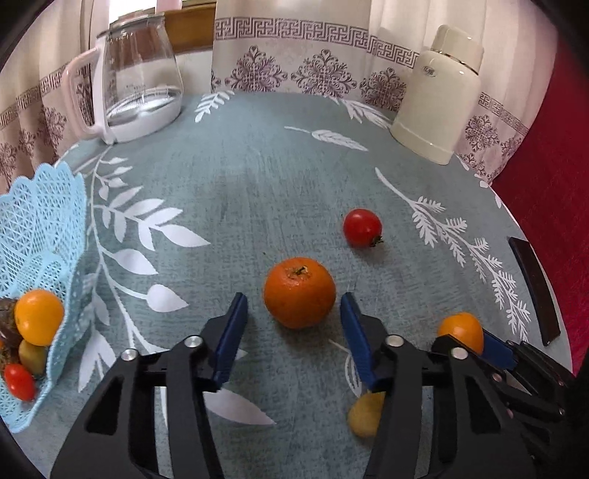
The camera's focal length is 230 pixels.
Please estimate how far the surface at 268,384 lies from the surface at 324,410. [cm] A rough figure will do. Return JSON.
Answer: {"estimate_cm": 3}
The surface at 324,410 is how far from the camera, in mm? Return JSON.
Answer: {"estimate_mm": 96}
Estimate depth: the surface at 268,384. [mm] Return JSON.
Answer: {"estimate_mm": 103}
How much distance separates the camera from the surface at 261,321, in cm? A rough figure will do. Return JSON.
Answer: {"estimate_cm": 13}
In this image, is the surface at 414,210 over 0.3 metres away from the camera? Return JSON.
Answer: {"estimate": false}
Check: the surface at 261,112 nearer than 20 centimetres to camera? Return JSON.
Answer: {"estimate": false}
